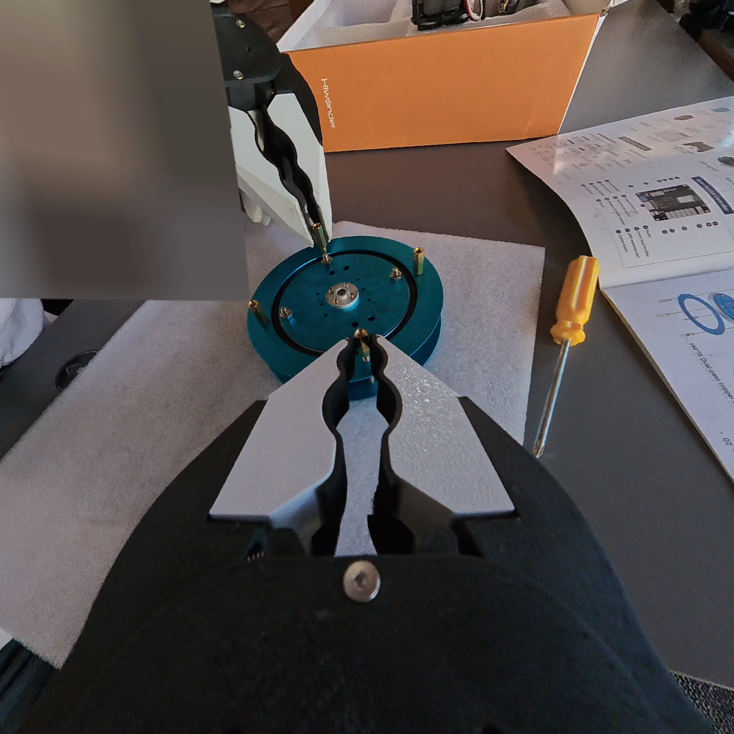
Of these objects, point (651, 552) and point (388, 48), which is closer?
point (651, 552)

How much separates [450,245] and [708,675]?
0.248 meters

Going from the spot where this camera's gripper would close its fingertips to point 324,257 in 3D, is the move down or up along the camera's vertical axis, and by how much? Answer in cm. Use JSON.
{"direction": "up", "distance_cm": 5.9}

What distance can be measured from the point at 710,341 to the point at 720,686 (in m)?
0.156

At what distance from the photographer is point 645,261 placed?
0.666 ft

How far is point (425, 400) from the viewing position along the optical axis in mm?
95

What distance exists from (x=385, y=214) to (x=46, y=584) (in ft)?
1.054

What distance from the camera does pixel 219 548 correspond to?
0.192ft

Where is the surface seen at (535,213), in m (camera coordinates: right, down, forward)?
(0.137, -0.125, 0.251)

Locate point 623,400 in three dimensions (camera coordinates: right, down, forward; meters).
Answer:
(0.135, 0.018, 0.163)

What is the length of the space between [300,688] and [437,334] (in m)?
0.165

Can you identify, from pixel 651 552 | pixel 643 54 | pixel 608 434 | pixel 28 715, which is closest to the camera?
pixel 28 715

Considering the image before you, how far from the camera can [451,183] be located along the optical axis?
0.954 ft

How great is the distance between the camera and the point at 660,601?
119 mm

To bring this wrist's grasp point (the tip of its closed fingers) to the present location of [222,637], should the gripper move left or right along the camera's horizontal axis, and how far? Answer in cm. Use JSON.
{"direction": "left", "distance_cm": 1.9}

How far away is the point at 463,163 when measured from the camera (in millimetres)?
307

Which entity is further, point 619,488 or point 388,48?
point 388,48

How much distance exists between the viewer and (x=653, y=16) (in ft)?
1.516

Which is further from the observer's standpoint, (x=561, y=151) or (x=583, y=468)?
(x=561, y=151)

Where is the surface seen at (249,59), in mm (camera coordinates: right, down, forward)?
(-77, -202, 202)

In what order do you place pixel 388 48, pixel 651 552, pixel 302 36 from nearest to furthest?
pixel 651 552 < pixel 388 48 < pixel 302 36

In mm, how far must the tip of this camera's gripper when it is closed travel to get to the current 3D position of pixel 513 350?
94

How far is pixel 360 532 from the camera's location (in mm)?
141

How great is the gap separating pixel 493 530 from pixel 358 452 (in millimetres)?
105

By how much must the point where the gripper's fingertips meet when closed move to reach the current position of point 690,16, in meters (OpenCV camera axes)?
(0.466, -0.489, 0.288)

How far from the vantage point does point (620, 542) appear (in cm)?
13.1

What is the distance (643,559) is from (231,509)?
0.163 meters
